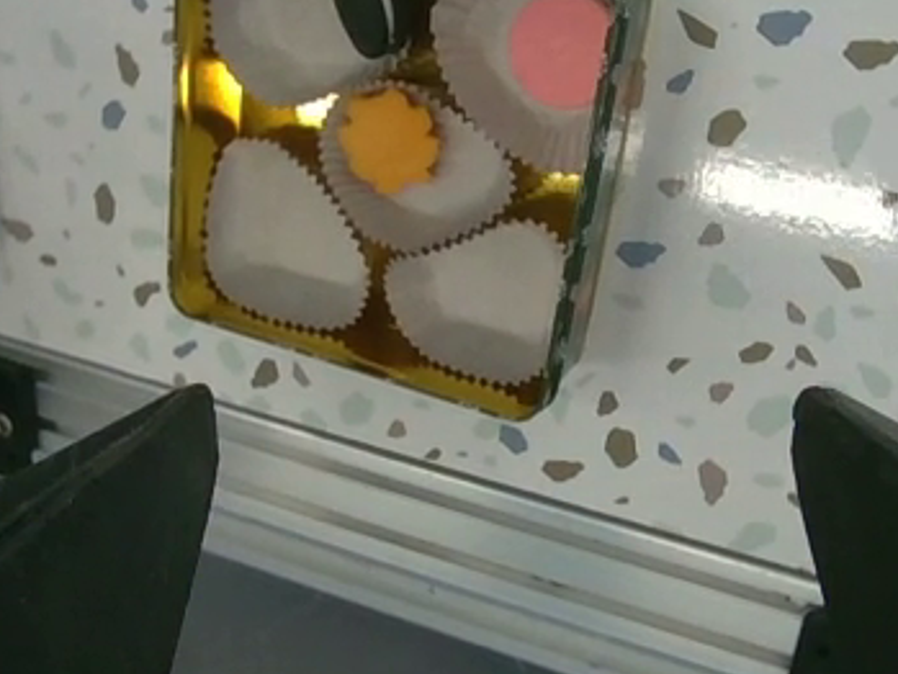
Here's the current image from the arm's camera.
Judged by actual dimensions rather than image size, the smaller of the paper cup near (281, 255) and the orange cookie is the orange cookie.
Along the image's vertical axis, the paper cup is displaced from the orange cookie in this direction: down.
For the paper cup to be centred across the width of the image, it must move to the right.
